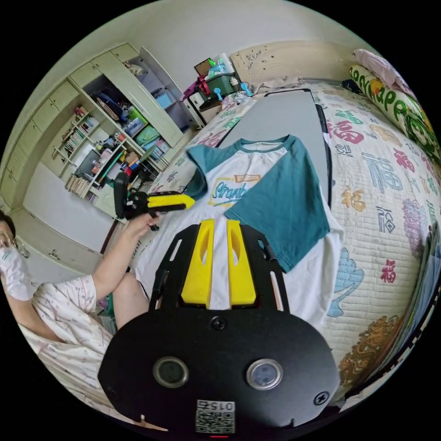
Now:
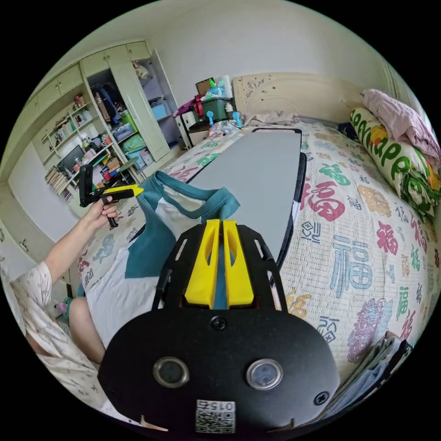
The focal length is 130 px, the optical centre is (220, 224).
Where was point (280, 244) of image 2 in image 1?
[325, 158]
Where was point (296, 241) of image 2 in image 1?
[335, 156]
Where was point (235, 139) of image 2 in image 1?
[251, 104]
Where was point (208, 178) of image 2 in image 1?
[240, 134]
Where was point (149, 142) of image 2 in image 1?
[161, 131]
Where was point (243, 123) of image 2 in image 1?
[253, 92]
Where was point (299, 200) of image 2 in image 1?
[327, 132]
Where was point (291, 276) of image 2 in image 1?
[341, 178]
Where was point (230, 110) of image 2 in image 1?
[235, 83]
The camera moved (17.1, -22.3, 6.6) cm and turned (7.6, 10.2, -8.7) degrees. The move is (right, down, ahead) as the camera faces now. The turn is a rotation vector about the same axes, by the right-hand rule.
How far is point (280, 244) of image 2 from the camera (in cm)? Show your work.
Same point in image 1: (325, 158)
Lens distortion: too large to triangulate
Depth ≈ 42.1 cm
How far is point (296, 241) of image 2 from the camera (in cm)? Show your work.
Same point in image 1: (335, 156)
Lens distortion: too large to triangulate
Depth ≈ 42.7 cm
